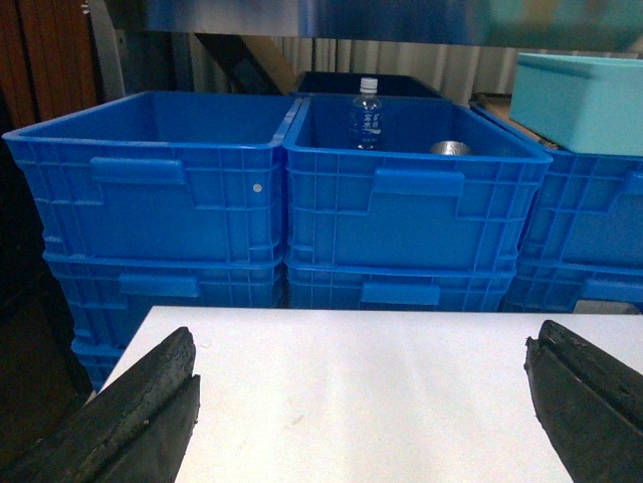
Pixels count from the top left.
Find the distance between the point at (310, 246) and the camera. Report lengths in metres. 0.52
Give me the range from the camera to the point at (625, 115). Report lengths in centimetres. 47
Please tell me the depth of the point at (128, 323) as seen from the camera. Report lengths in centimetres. 57
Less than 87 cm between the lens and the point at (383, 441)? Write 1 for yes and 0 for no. 1
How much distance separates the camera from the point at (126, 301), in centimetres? 55
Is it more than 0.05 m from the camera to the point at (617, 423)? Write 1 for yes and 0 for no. 1
